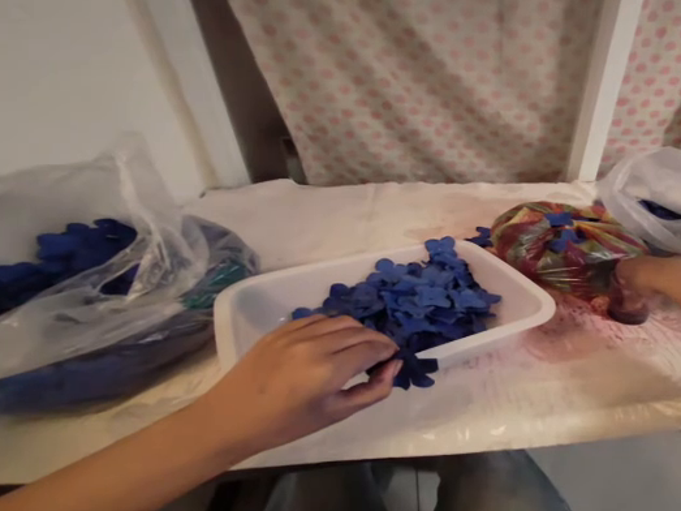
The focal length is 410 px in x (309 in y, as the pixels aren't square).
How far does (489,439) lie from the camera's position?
0.32 metres

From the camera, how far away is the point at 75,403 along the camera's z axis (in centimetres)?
41.5

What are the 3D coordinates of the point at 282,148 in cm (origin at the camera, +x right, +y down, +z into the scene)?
(-11.8, -31.7, 97.5)

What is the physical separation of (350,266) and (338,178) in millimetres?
632

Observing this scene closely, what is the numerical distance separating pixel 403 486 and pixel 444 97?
112.2cm

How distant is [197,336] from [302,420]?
0.720 feet

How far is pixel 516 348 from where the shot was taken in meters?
0.39

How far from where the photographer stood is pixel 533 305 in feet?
1.21

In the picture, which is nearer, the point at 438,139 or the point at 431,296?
the point at 431,296

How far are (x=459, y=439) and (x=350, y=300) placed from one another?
215mm

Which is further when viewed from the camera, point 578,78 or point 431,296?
point 578,78

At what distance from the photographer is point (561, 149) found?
0.87m

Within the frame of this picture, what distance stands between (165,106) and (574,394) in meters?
0.87

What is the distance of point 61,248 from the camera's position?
579 mm

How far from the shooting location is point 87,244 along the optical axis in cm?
58.5

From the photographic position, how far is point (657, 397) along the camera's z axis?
30.5 centimetres

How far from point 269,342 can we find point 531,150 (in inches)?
34.56

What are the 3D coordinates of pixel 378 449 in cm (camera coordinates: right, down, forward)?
(3.2, 19.6, 33.0)

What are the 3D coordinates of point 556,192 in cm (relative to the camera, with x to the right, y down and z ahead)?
(45.6, -18.0, 78.4)

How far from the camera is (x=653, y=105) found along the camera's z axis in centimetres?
76.7
